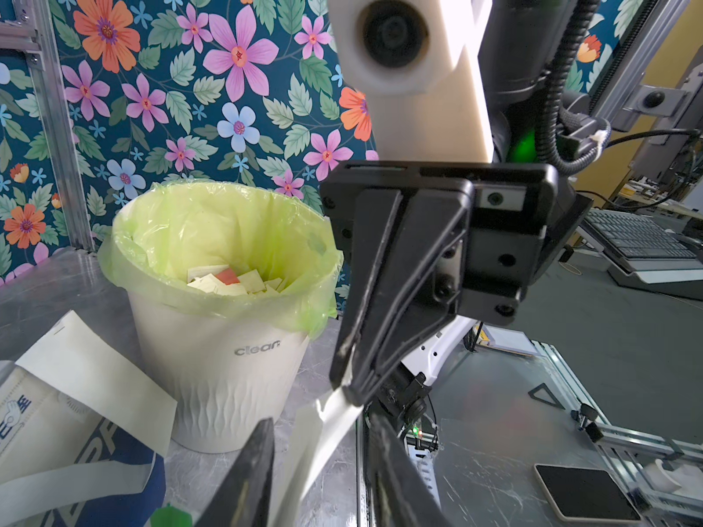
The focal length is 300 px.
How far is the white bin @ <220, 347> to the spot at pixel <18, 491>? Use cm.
15.9 cm or so.
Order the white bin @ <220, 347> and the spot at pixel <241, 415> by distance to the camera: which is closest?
The white bin @ <220, 347> is closest.
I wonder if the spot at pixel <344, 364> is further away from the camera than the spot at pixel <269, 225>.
no
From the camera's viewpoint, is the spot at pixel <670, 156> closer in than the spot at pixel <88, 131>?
yes
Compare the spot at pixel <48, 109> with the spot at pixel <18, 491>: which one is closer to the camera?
It looks like the spot at pixel <18, 491> is nearer.
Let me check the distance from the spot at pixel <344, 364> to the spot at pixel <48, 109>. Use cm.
It comes to 81.7 cm.
